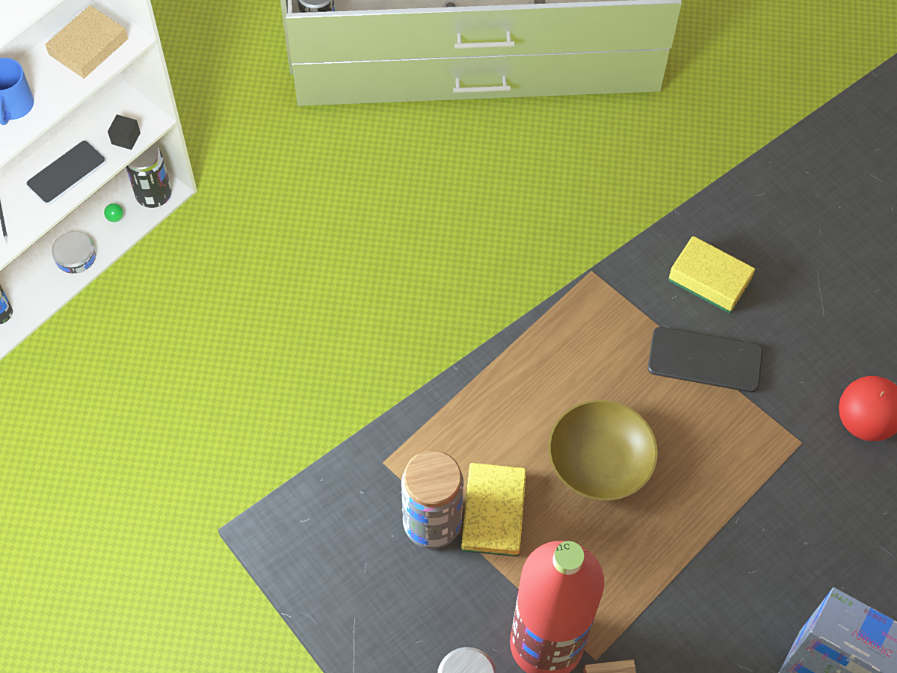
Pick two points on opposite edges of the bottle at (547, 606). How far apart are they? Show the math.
Physical span ~ 8.6 cm
Opposite edges: (516, 601), (594, 615)
Span in the image = sqrt((594 - 516)**2 + (615 - 601)**2) = 79 px
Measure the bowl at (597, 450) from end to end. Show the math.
Physical span ~ 13.5 cm
Opposite edges: (549, 450), (656, 450)
Span in the image = 656 - 549 = 107 px
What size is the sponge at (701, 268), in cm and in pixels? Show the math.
Physical span ~ 9.8 cm
Opposite edges: (678, 256), (743, 291)
Span in the image = sqrt((743 - 678)**2 + (291 - 256)**2) = 74 px
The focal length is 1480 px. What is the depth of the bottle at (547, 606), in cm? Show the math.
Depth = focal length * physical span / span in the image = 1480 * 8.6 / 79 = 161.1 cm
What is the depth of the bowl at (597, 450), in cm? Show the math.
Depth = focal length * physical span / span in the image = 1480 * 13.5 / 107 = 186.7 cm
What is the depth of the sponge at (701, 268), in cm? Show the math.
Depth = focal length * physical span / span in the image = 1480 * 9.8 / 74 = 196.0 cm
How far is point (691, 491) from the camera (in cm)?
186.5
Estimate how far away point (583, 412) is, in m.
1.891
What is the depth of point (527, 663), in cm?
172.5
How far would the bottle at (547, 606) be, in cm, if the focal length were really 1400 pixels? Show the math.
Depth = focal length * physical span / span in the image = 1400 * 8.6 / 79 = 152.4 cm
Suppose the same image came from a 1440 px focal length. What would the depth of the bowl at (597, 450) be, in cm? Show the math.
Depth = focal length * physical span / span in the image = 1440 * 13.5 / 107 = 181.7 cm
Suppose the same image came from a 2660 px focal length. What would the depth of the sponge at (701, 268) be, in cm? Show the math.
Depth = focal length * physical span / span in the image = 2660 * 9.8 / 74 = 352.3 cm
